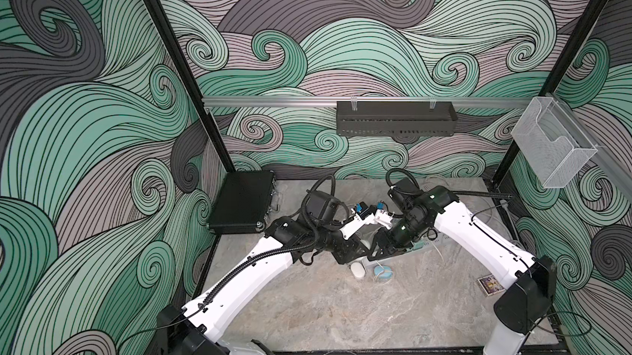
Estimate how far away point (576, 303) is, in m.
0.839
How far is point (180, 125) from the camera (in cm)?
88.7
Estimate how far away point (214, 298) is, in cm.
42.8
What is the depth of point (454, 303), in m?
0.884
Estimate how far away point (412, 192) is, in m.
0.645
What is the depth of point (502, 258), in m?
0.479
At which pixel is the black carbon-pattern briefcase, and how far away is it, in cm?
(243, 201), 109.0 cm
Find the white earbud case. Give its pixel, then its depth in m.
(357, 270), 0.934 m
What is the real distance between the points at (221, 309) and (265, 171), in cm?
86.5
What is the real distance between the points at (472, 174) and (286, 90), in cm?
87.7
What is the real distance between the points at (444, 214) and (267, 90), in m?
0.765
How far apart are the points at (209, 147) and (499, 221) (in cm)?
117.8
